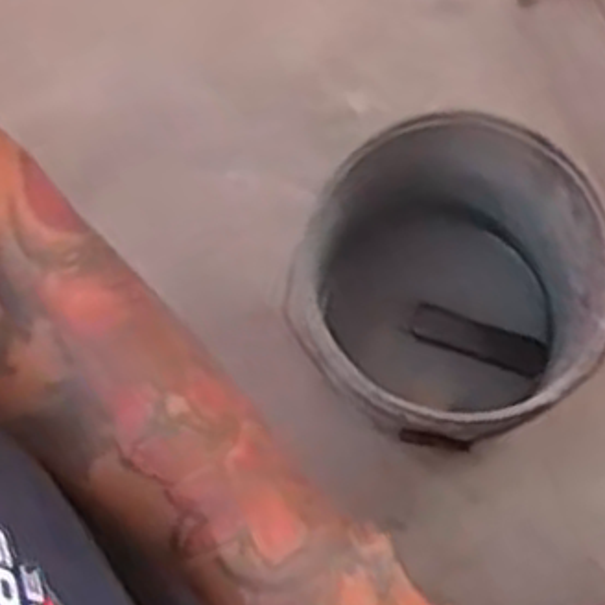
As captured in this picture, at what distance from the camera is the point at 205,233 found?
1.54 metres

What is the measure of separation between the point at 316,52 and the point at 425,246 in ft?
1.23

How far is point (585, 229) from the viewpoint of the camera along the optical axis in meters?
1.20

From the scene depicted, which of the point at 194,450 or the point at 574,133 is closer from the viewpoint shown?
the point at 194,450

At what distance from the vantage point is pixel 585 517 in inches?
56.29

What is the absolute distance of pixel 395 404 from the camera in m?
1.14

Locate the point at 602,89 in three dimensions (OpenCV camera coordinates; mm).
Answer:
(391, -278, 1564)

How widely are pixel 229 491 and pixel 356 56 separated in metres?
1.22

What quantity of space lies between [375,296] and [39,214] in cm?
97.4

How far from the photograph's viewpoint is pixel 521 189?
1.21 m

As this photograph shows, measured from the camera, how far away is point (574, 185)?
1181 mm

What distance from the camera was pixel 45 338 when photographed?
0.37m

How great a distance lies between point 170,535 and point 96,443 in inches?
1.39

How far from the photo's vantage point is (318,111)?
5.053 ft

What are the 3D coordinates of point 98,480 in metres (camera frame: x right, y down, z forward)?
(-0.061, 0.053, 0.373)

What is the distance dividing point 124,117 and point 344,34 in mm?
300

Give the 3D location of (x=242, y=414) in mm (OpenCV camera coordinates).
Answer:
(-19, 34, 388)

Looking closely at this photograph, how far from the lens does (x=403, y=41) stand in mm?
1528

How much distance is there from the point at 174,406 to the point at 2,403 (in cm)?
5.1
